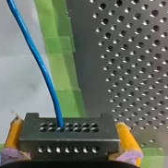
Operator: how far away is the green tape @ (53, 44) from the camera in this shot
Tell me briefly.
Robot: Looks like 39.5 centimetres.
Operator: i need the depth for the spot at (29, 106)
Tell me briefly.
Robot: Maybe 47.9 centimetres.
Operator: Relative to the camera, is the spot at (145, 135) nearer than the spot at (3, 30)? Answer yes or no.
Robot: No
